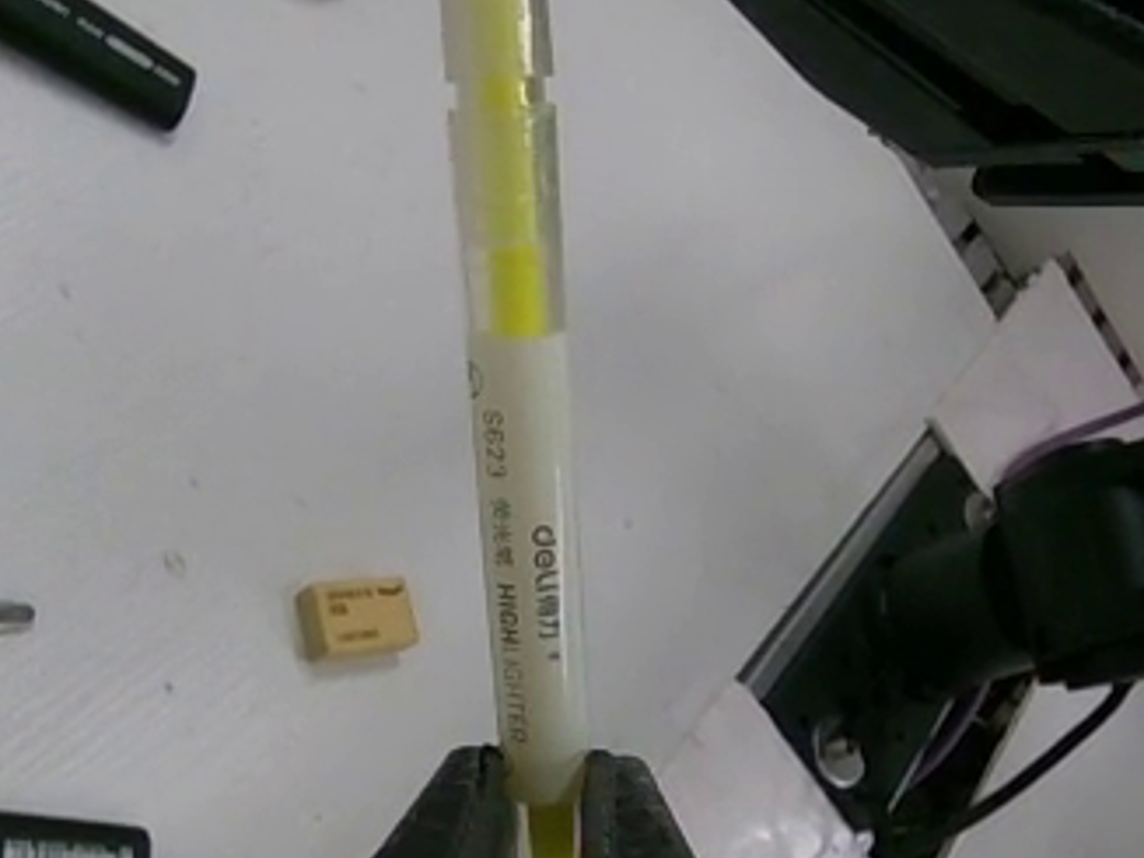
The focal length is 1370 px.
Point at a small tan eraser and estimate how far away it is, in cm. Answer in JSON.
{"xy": [348, 618], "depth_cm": 40.7}
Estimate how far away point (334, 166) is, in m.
0.46
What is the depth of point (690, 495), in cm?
53.5
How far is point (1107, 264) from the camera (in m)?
0.78
